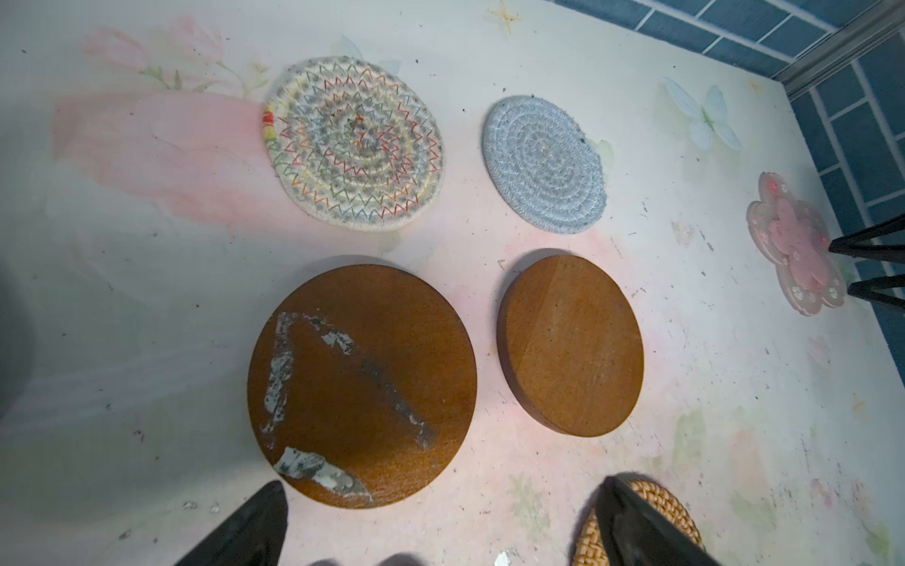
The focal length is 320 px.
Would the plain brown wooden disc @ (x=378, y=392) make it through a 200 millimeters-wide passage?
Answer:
yes
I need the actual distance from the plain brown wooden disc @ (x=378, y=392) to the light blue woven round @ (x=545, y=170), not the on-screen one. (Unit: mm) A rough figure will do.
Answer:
191 millimeters
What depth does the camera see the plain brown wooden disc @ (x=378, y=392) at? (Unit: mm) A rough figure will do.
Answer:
155 millimeters
